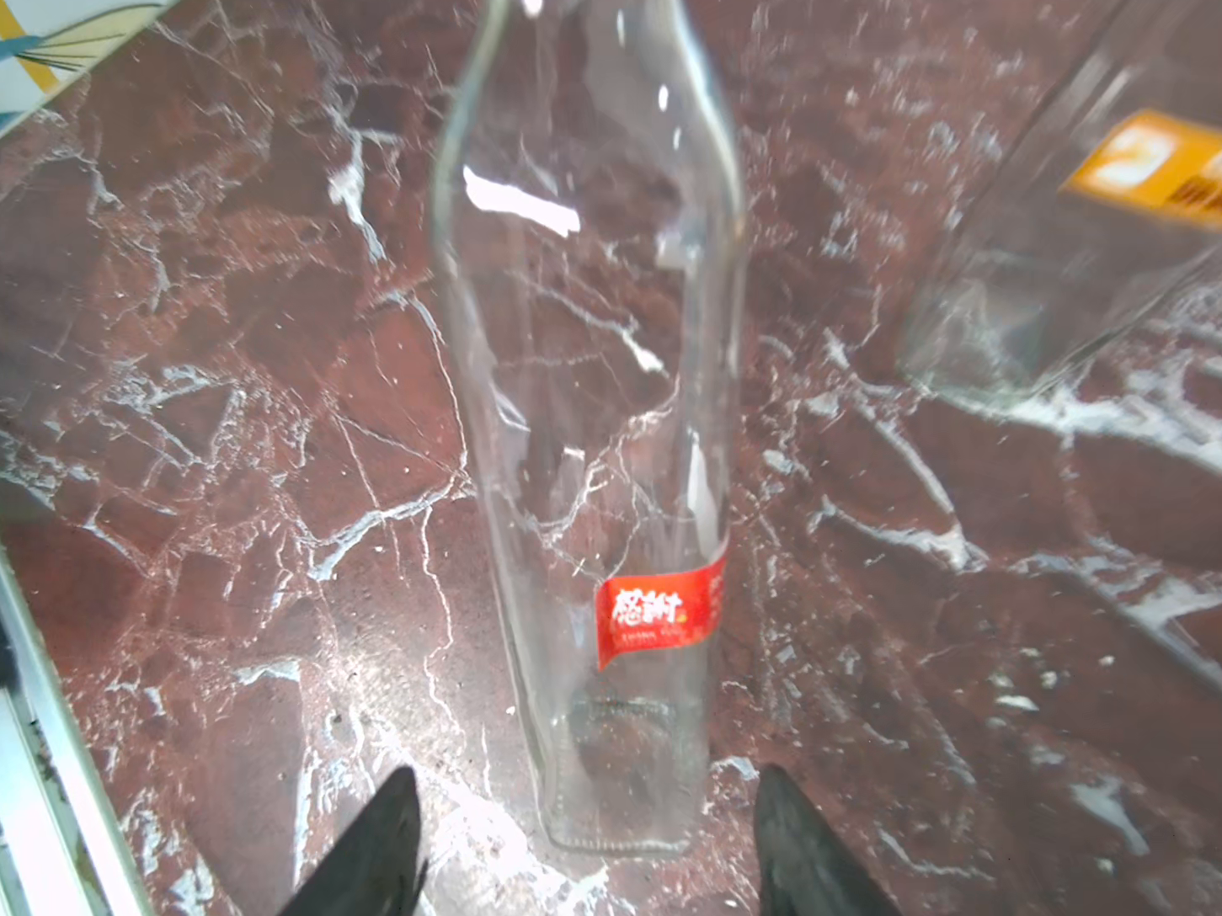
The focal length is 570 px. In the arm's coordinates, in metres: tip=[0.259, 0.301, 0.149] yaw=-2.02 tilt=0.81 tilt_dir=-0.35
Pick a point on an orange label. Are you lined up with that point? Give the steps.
Orange label: pixel (1179, 169)
Going straight down, the gripper lands at: (622, 733)
Error right in the picture ≈ 0.134 m
Error up in the picture ≈ 0.120 m
Picture right, in the arm's axes = (cos(yaw), sin(yaw)) = (cos(-2.02), sin(-2.02)) = (-0.434, -0.901)
Picture up, in the arm's axes = (-sin(yaw), cos(yaw)) = (0.901, -0.434)
Move = error right * picture right + error up * picture up = 0.134 * (-0.434, -0.901) + 0.120 * (0.901, -0.434) = (0.050, -0.173) m
Goal = tip + move = (0.259, 0.301) + (0.050, -0.173) = (0.309, 0.128) m
Length of the move = sqrt(0.050^2 + (-0.173)^2) = 0.180 m
Lined up (within 0.02 m)? 0.180 >= 0.02, so no
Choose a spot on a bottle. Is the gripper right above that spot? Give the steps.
Bottle: pixel (1089, 200)
Going straight down, the gripper lands at: (622, 733)
Error right in the picture ≈ 0.126 m
Error up in the picture ≈ 0.126 m
Picture right, in the arm's axes = (cos(yaw), sin(yaw)) = (cos(-2.02), sin(-2.02)) = (-0.434, -0.901)
Picture up, in the arm's axes = (-sin(yaw), cos(yaw)) = (0.901, -0.434)
Move = error right * picture right + error up * picture up = 0.126 * (-0.434, -0.901) + 0.126 * (0.901, -0.434) = (0.059, -0.168) m
Goal = tip + move = (0.259, 0.301) + (0.059, -0.168) = (0.318, 0.133) m
Length of the move = sqrt(0.059^2 + (-0.168)^2) = 0.178 m
Lined up (within 0.02 m)? 0.178 >= 0.02, so no
